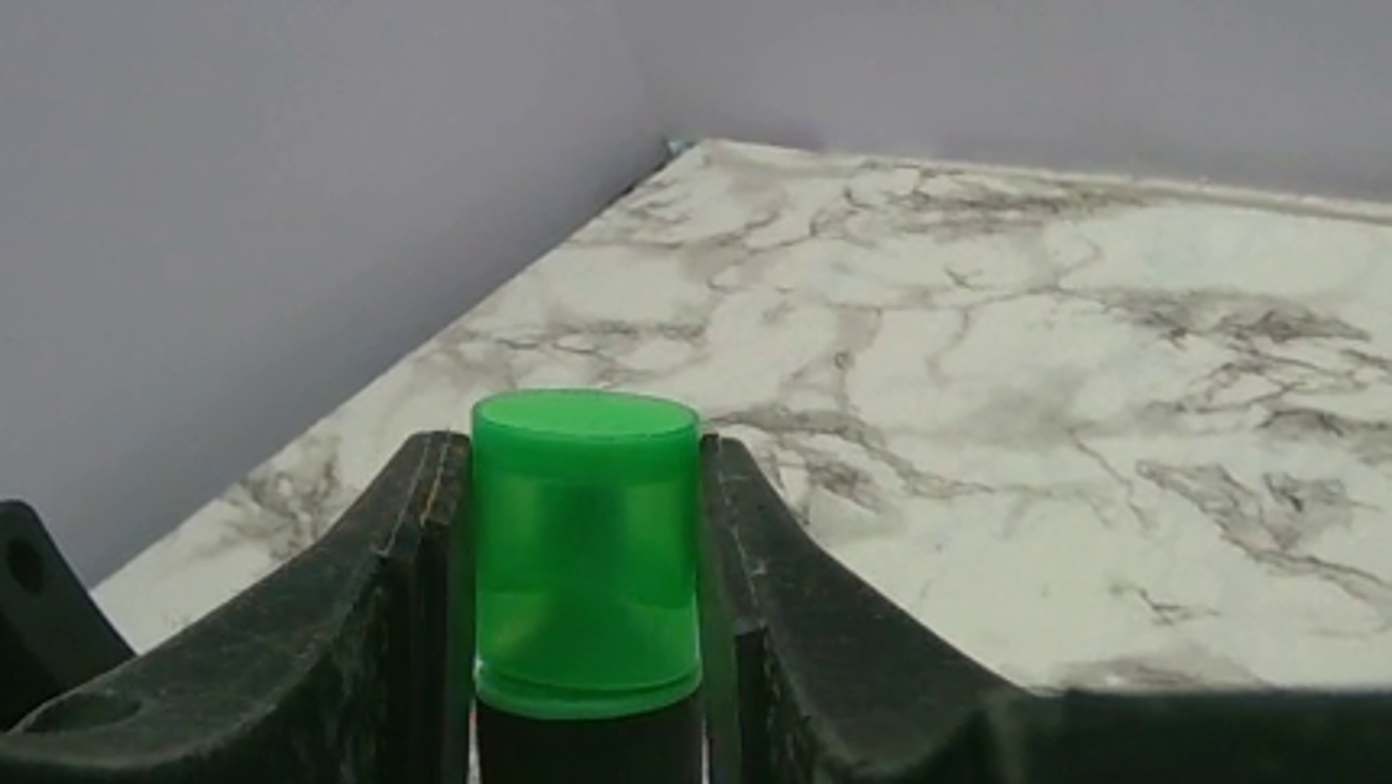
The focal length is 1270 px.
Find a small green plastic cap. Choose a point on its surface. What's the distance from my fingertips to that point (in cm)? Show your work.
Where the fingertips would meet: pixel (584, 474), depth ≈ 14.9 cm
Small green plastic cap: pixel (584, 474), depth ≈ 13.5 cm
Ahead = object depth − fingertip depth = 13.5 − 14.9 = -1.4 cm
Right of the fingertips ≈ 0.0 cm
Down from the fingertips ≈ -0.2 cm
Distance = √(ahead² + right² + down²) = √((-1.4)² + 0.0² + (-0.2)²) = 1.4 cm
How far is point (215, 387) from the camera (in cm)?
69.8
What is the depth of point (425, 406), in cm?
65.9
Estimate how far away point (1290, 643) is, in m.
0.366
